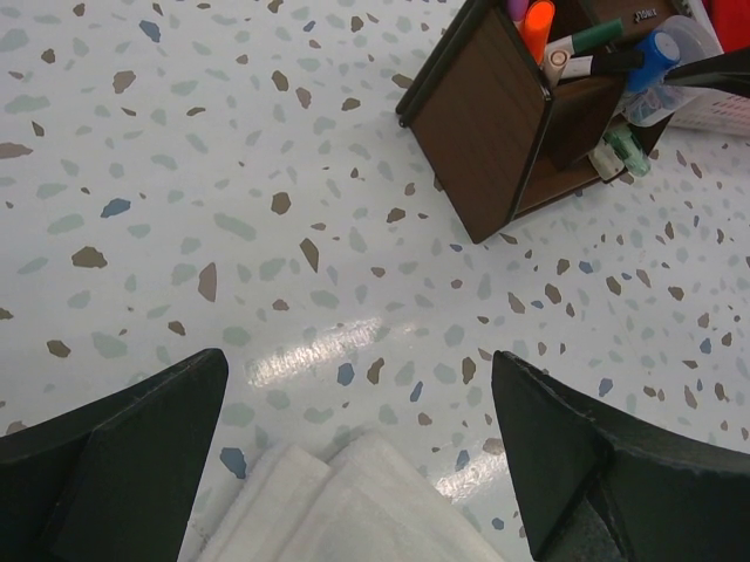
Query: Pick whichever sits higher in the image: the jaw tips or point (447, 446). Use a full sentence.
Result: The jaw tips are higher in the image.
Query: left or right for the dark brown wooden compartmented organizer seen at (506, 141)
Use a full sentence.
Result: Measured against the claw, the dark brown wooden compartmented organizer seen at (506, 141) lies right.
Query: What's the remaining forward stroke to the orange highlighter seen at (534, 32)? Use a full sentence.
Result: Projected onto the approach axis, the distance from the fingertips to the orange highlighter seen at (534, 32) comes to 212 millimetres.
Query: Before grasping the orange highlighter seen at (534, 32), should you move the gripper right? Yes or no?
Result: Yes
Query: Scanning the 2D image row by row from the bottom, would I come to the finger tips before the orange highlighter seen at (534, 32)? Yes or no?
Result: Yes.
